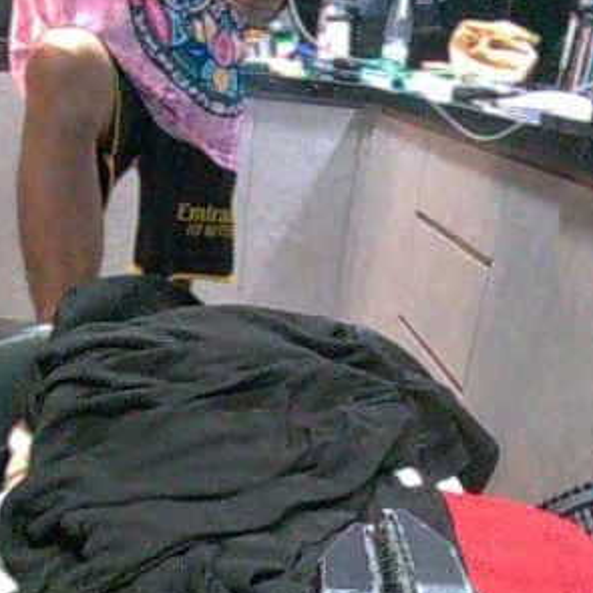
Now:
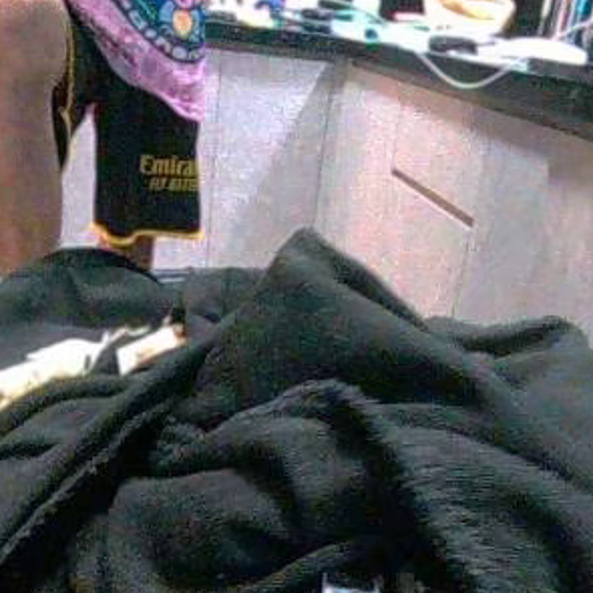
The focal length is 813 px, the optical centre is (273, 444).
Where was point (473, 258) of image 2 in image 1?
[491, 296]
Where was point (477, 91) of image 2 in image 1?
[493, 142]
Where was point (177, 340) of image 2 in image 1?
hidden
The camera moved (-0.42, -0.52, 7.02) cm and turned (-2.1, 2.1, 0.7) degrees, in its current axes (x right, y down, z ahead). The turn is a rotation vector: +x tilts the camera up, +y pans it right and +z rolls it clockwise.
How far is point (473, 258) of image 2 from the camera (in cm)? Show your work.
Match in image 1: (491, 296)
Lens distortion: small
With the camera's turn undone = (491, 296) rotated by (2.1, -2.1, -0.7) degrees = (459, 264)
Parallax in x = 459 - 473 = -14 px
Pixels from centre = 459 - 273 = 186 px
Depth = (focal length · move right - pixels from centre · move ahead) / parallax = (813 · (-0.42) - 186 · 7.02) / (-14) = (-341.46 - 1305.72) / (-14) = -1647.18 / (-14) = 117.7 cm
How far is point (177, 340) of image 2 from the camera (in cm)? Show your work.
Match in image 1: hidden, so can't triangulate
Depth by eye ≈ 33.3 cm
